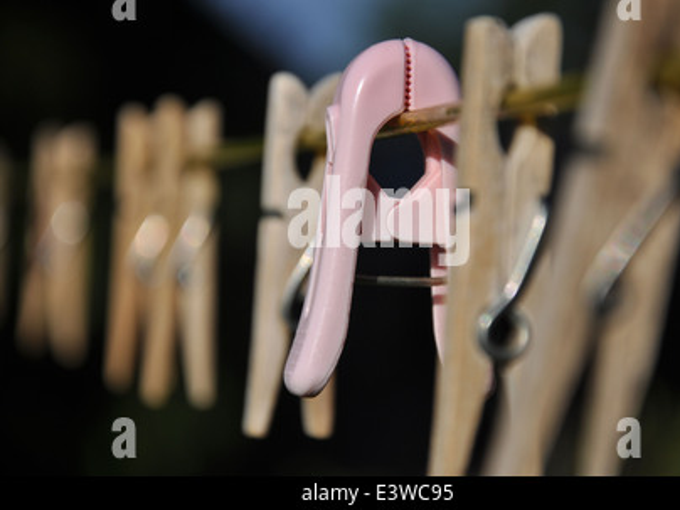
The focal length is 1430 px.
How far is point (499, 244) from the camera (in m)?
0.23
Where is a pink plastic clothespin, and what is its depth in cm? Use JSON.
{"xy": [349, 174], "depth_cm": 22.1}
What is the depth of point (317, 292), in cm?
21.9
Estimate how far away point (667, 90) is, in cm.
19.9
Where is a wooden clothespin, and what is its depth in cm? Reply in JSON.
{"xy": [490, 217], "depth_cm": 22.9}
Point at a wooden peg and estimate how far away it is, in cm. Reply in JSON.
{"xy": [524, 211], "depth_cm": 23.5}
